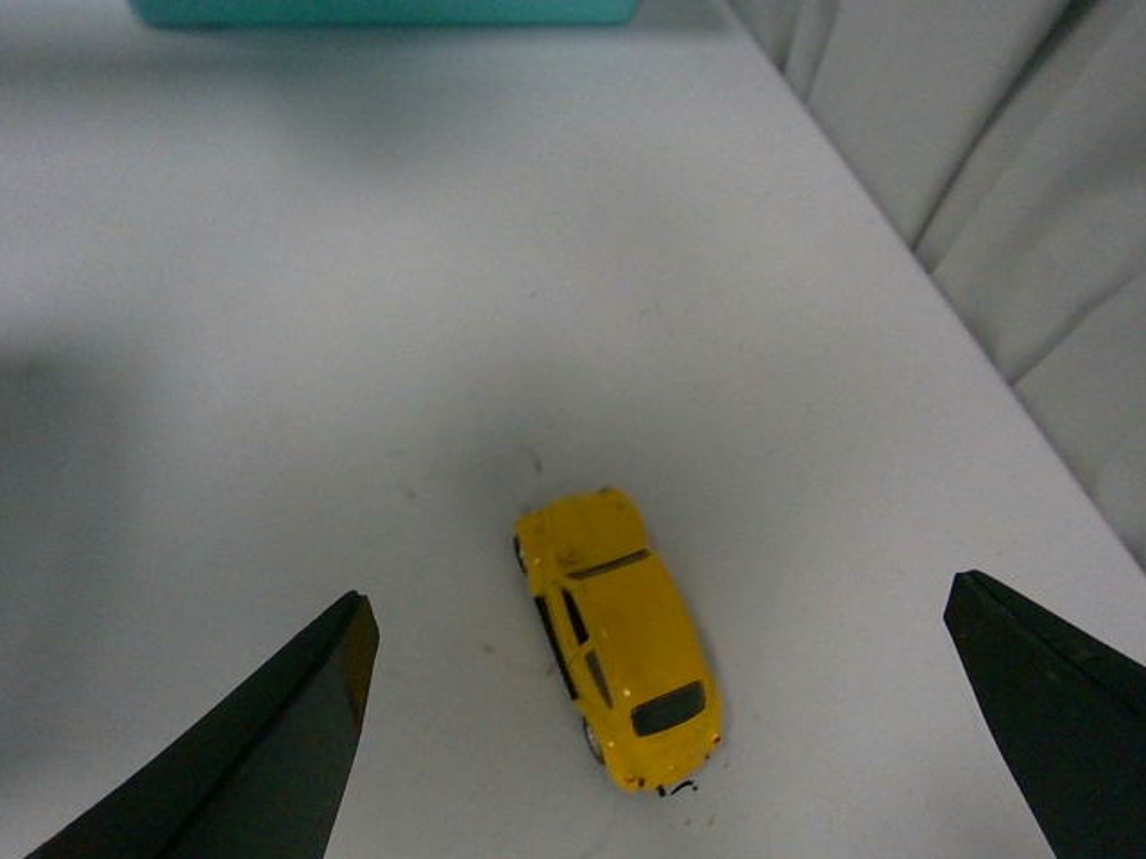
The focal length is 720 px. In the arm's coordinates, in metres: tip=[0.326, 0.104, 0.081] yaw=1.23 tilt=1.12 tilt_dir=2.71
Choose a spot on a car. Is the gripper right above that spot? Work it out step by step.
Car: at (622, 636)
Going straight down, the gripper lands at: (500, 771)
Offset right in the image ≈ 0.032 m
Offset up in the image ≈ 0.035 m
Image right, in the arm's axes = (cos(yaw), sin(yaw)) = (cos(1.23), sin(1.23)) = (0.334, 0.942)
Image up, in the arm's axes = (-sin(yaw), cos(yaw)) = (-0.942, 0.334)
Move = offset right · image right + offset up · image up = 0.032 · (0.334, 0.942) + 0.035 · (-0.942, 0.334) = (-0.022, 0.042) m
Goal = tip + move = (0.326, 0.104) + (-0.022, 0.042) = (0.304, 0.146) m
Length of the move = √((-0.022)² + 0.042²) = 0.047 m
Lined up (within 0.02 m)? 0.047 ≥ 0.02, so no
